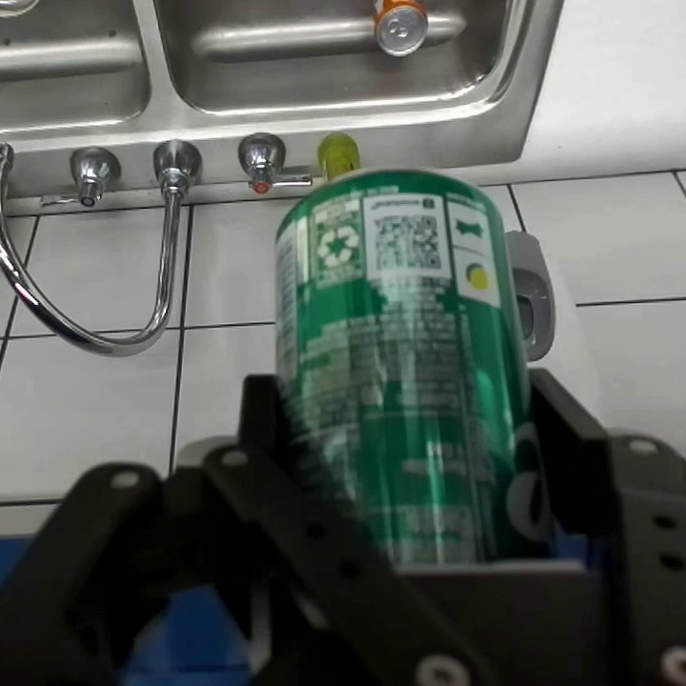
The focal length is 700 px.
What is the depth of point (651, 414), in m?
0.670
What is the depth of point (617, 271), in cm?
78.5
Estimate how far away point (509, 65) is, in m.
0.756
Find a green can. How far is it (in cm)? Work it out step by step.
Pixel: (399, 365)
Edge pixels: (280, 389), (523, 352)
Size in pixels = sqrt((523 - 280)^2 + (389 - 352)^2) = 246 px
True size ≈ 5.2 cm
Distance = focal length * true size / size in pixels = 700 * 5.2 / 246 = 14.8 cm
